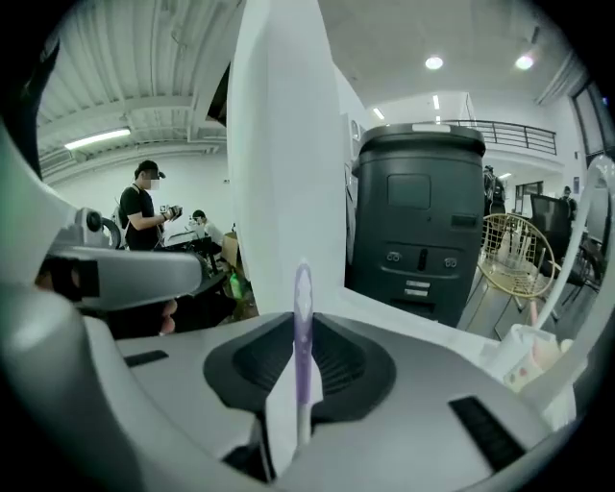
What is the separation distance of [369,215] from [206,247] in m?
1.290

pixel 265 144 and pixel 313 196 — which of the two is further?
pixel 313 196

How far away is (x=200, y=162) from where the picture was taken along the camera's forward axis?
9.476 feet

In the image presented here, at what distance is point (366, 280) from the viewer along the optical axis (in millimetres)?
617

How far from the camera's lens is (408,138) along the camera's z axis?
36.3cm

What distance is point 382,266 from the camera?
0.558 m

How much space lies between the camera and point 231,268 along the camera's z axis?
1.489 m

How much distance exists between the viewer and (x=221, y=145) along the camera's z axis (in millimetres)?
2789

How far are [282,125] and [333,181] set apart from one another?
0.606 ft

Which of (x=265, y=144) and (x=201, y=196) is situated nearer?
(x=265, y=144)

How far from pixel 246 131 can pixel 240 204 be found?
0.590 ft

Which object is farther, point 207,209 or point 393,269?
point 207,209

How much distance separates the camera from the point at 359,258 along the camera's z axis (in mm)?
631

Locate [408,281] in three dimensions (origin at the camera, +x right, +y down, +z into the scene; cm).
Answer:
(41.6, 15.3, 50.9)

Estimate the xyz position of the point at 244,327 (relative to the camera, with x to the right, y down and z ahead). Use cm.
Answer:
(-3.8, 5.1, 7.8)

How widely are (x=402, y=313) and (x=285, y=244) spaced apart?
325 millimetres

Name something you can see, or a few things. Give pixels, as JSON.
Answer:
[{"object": "purple toothbrush", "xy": [304, 288]}, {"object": "cup", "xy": [531, 353]}]

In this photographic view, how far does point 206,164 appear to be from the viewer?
9.811 ft
